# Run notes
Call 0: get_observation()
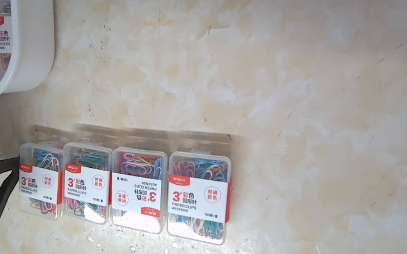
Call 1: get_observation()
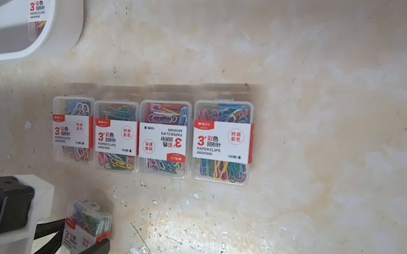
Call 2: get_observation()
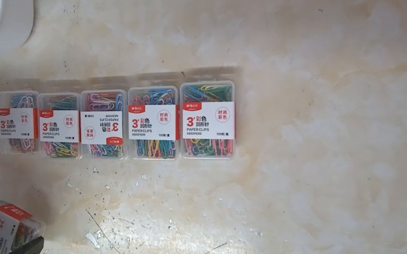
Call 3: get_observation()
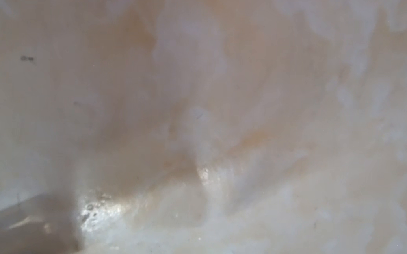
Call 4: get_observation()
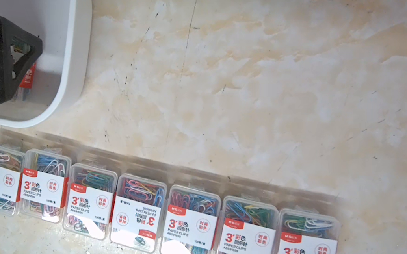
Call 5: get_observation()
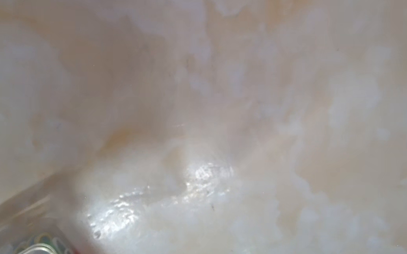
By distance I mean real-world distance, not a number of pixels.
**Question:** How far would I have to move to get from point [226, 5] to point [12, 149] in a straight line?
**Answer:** 0.099 metres

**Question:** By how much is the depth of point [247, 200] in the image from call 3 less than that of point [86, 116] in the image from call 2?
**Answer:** 0.145 metres

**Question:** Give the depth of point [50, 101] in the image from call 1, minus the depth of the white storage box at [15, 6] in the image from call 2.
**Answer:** 0.054 metres

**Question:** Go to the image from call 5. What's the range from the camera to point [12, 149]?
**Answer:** 0.093 metres

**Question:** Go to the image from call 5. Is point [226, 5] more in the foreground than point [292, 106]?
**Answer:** yes

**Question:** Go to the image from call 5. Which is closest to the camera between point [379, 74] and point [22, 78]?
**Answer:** point [22, 78]

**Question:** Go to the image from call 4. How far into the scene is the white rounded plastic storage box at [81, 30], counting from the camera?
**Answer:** 0.233 metres

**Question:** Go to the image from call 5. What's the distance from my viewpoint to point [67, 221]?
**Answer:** 0.108 metres

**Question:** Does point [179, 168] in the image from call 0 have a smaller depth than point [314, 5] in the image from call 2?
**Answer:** yes

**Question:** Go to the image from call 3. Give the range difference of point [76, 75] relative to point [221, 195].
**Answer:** -0.032 metres

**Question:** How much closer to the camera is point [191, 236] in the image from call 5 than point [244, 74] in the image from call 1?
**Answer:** 0.129 metres

